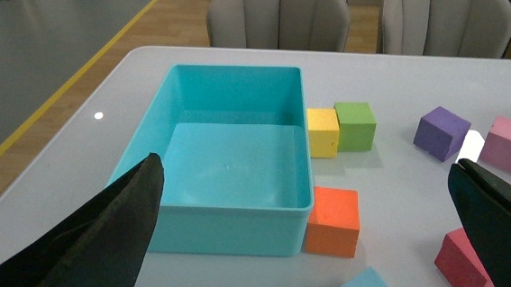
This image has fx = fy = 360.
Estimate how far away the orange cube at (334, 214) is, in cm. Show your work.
Actual size ≈ 8.0 cm
Edge pixels: (329, 255), (338, 189)
Size in the image = √((338 - 329)² + (255 - 189)²) = 67 px
Depth = focal length × actual size / size in the image = 360 × 8.0 / 67 = 43.0 cm
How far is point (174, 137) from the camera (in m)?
0.632
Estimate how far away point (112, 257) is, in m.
0.075
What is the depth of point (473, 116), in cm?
69.9
